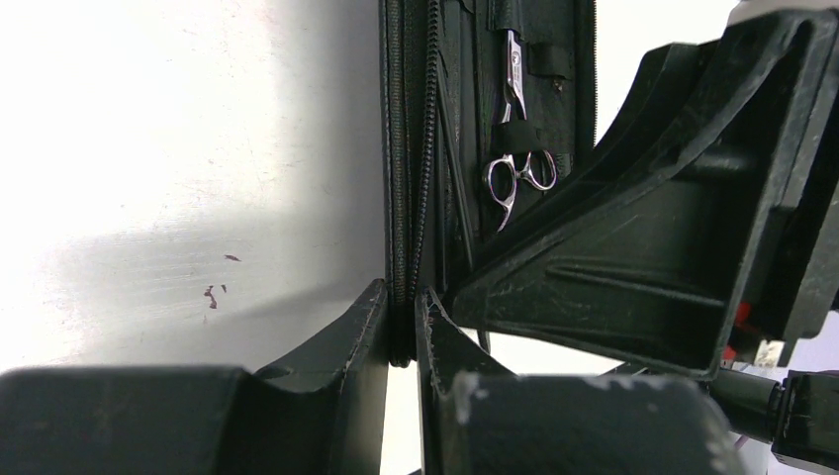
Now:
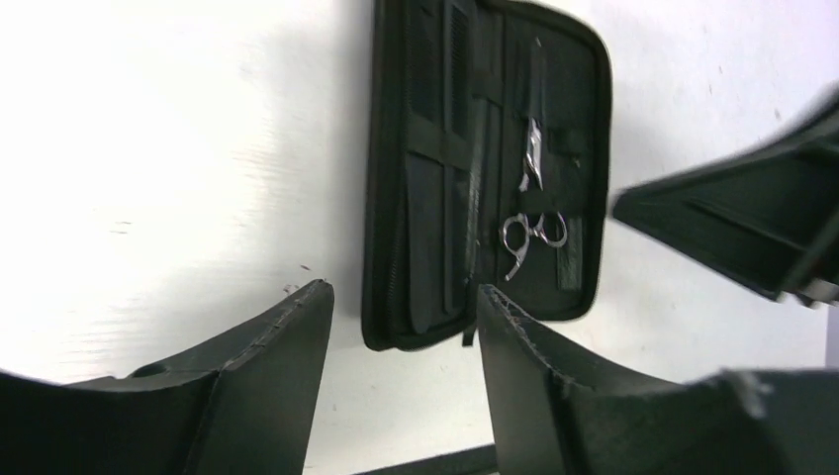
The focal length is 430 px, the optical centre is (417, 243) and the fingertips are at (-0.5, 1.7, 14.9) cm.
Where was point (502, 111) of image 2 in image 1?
[474, 20]
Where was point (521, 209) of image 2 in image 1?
[506, 149]
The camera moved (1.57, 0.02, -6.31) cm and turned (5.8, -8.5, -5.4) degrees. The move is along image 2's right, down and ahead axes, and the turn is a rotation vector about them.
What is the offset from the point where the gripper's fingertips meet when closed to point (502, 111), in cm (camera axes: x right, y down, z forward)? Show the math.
In image 1: (474, 20)
Lens distortion: small
With the camera's turn undone = (474, 20) rotated by (-5.8, 8.5, 5.4) degrees = (555, 75)
Parallax in x = 555 - 502 = 53 px
Pixels from centre = 555 - 417 = 138 px
Depth = (focal length * move right - pixels from centre * move ahead) / parallax = (430 * 1.57 - 138 * (-6.31)) / 53 = (675.1 - (-870.78)) / 53 = 1545.88 / 53 = 29.2 cm
Right of the camera = (x - centre x) * depth / focal length = (502 - 417) * 29.2 / 430 = 5.8 cm
Down from the camera = (y - centre y) * depth / focal length = (111 - 243) * 29.2 / 430 = -9.0 cm
Offset = (right, down, depth) - fingertips = (5.8, -9.0, 29.2) - (-0.5, 1.7, 14.9) = (6.3, -10.7, 14.3) cm
Between the fingers? no
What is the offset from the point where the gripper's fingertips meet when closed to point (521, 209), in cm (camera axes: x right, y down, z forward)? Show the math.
In image 1: (506, 149)
Lens distortion: small
With the camera's turn undone = (506, 149) rotated by (-5.8, 8.5, 5.4) degrees = (580, 203)
Parallax in x = 580 - 521 = 59 px
Pixels from centre = 580 - 417 = 163 px
Depth = (focal length * move right - pixels from centre * move ahead) / parallax = (430 * 1.57 - 163 * (-6.31)) / 59 = (675.1 - (-1028.53)) / 59 = 1703.63 / 59 = 28.9 cm
Right of the camera = (x - centre x) * depth / focal length = (521 - 417) * 28.9 / 430 = 7.0 cm
Down from the camera = (y - centre y) * depth / focal length = (209 - 243) * 28.9 / 430 = -2.3 cm
Offset = (right, down, depth) - fingertips = (7.0, -2.3, 28.9) - (-0.5, 1.7, 14.9) = (7.5, -4.0, 14.0) cm
Between the fingers? no
